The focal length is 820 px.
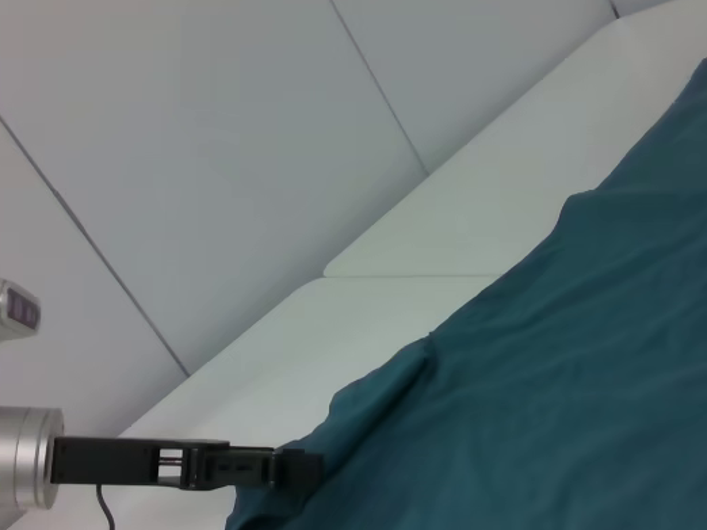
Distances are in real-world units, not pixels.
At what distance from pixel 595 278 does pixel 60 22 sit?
57.3cm

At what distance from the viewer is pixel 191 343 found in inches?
35.31

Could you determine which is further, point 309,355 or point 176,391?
point 176,391

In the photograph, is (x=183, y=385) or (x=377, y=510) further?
(x=183, y=385)

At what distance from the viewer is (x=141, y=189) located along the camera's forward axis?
2.818ft

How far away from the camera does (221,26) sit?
898 mm

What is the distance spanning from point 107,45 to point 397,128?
1.193 feet

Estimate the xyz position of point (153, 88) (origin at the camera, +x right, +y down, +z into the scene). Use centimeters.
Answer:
(-21.0, -18.5, 86.0)

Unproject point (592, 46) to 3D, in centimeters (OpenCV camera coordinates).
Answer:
(31.9, -29.2, 111.1)

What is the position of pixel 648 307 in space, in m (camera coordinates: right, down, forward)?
(0.174, 0.025, 0.493)

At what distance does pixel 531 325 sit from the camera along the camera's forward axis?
53.3 cm

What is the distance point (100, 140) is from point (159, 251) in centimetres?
12.9

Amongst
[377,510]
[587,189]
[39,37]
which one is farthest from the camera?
[39,37]

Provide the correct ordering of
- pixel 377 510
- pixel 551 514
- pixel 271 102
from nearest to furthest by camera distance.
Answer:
pixel 551 514 < pixel 377 510 < pixel 271 102

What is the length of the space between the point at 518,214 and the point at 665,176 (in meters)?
0.142

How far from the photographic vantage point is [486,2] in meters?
1.087

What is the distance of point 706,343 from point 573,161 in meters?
0.367

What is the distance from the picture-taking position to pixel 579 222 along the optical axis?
62.9cm

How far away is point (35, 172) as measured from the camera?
80.0 cm

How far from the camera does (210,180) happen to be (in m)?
0.899

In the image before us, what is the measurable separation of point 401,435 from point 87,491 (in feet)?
1.155

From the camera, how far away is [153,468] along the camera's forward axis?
1.488ft

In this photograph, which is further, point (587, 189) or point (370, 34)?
point (370, 34)
